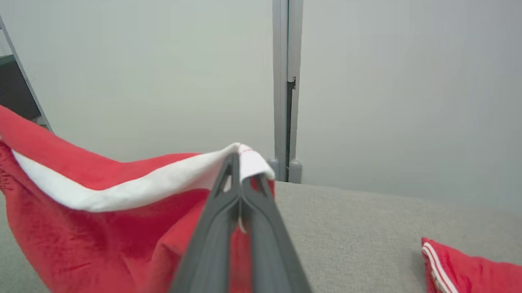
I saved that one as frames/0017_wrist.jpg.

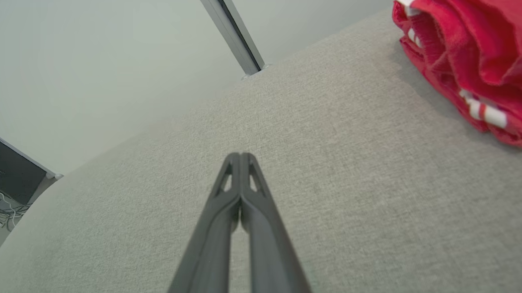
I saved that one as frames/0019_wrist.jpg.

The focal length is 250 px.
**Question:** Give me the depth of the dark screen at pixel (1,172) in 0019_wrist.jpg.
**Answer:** about 1511 mm

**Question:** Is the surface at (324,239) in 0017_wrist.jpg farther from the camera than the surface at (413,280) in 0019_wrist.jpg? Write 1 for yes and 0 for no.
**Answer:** 1

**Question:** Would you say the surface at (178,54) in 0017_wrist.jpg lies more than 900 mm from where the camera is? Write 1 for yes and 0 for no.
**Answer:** 0

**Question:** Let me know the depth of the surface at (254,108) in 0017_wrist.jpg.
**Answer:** about 719 mm

